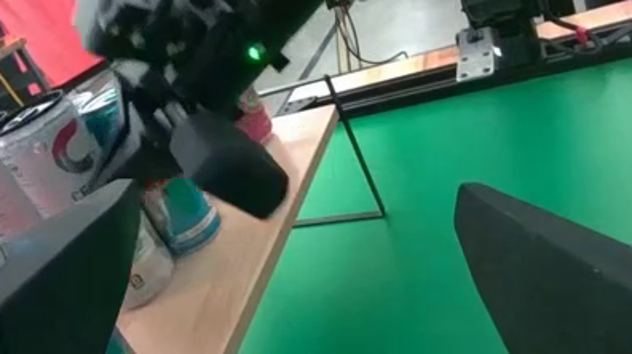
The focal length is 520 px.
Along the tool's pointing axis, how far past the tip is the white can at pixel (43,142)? It's 197 millimetres.
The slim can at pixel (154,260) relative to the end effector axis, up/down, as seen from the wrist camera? About 171 millimetres down.
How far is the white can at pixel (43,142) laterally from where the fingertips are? 140 millimetres to the left to line up with the white can at pixel (43,142).
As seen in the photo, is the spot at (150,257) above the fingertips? No.
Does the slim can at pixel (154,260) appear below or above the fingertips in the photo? In the photo, the slim can at pixel (154,260) is below the fingertips.
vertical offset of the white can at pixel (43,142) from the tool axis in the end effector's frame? The up/down move of the end effector in its own frame that lines it up with the white can at pixel (43,142) is 71 millimetres down.
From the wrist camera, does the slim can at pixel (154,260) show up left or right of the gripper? For the slim can at pixel (154,260), it's left.
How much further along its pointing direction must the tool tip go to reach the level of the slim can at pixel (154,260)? Around 217 millimetres to go.
